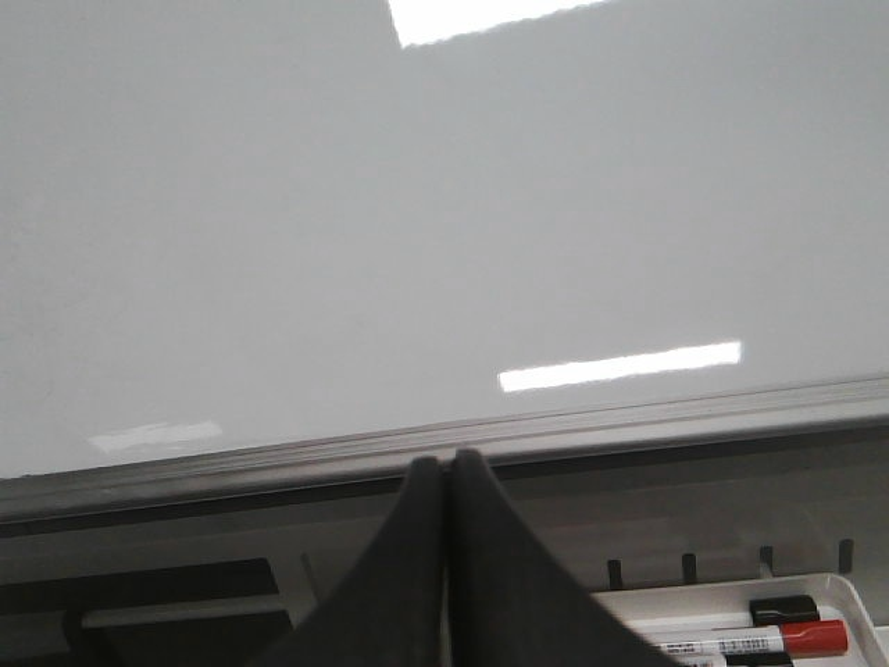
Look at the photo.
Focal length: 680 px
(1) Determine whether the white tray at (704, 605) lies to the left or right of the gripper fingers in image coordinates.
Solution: right
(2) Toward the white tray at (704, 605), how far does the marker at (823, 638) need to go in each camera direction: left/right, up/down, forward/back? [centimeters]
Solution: 4.9 centimetres to the left, 0.5 centimetres up, 2.9 centimetres forward
